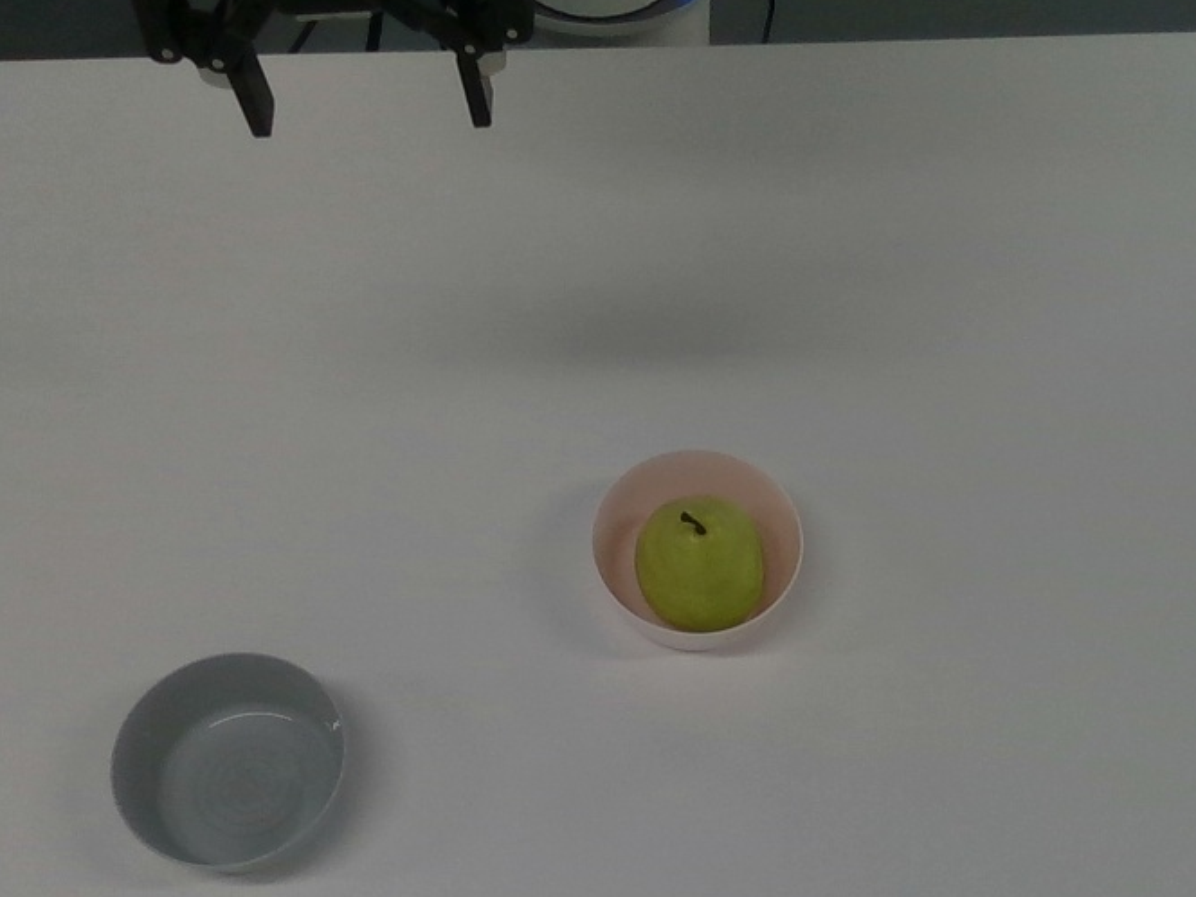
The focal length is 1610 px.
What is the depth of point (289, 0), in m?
0.609
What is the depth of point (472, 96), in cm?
65.3
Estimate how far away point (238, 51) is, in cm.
62.9
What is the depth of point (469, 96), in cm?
65.3
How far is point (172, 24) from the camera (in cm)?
61.6
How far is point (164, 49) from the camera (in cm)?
62.5
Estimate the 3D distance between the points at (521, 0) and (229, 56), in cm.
11.7
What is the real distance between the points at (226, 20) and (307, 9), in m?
0.031
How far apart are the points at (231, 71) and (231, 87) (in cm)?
1.1
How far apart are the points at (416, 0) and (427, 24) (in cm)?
1.0
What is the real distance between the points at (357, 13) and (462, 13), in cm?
4.2
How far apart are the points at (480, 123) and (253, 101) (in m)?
0.091
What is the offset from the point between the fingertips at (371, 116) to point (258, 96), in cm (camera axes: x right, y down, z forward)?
-4.3, -0.3, -1.4
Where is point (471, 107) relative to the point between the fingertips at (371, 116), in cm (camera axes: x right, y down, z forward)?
4.5, 0.2, -1.8
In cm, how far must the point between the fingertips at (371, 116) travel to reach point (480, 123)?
4.8
